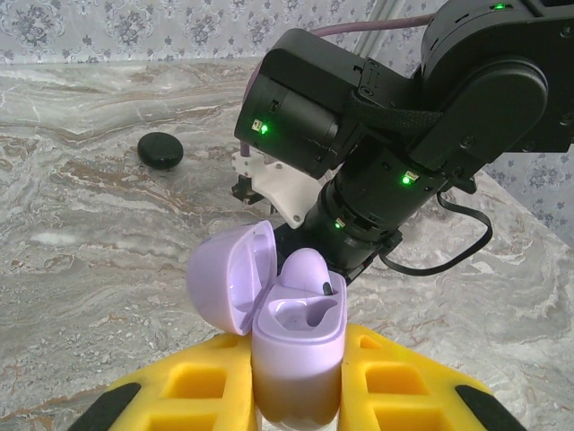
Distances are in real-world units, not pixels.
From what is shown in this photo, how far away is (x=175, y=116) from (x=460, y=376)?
1.534 ft

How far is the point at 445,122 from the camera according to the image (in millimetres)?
157

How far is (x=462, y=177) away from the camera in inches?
7.01

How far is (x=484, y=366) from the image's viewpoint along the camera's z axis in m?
0.375

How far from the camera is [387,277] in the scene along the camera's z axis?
1.345 feet

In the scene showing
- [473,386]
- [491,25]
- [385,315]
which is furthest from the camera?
[385,315]

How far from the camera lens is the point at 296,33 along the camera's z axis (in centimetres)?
19.1

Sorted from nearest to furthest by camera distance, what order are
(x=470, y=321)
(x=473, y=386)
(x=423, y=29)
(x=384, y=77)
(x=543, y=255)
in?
(x=473, y=386) → (x=384, y=77) → (x=470, y=321) → (x=543, y=255) → (x=423, y=29)

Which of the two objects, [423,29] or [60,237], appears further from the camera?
[423,29]

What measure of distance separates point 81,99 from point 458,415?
19.51 inches

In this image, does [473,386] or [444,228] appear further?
[444,228]

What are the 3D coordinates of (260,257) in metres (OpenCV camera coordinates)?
(-0.009, 0.011, 0.097)

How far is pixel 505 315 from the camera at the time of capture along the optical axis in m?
0.435

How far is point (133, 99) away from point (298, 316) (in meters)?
0.461

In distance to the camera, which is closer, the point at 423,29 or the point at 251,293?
the point at 251,293

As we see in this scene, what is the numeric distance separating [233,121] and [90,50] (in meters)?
0.221

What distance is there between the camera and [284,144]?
0.659 ft

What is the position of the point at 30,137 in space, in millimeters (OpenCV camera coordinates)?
(-273, -82, 363)

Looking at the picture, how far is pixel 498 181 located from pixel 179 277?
26.49 inches

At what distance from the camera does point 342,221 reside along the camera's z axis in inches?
9.17

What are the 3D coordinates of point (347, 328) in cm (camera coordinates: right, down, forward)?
(1.4, 2.7, 8.6)

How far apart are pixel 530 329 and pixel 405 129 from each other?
1.315 feet

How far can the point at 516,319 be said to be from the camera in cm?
43.7
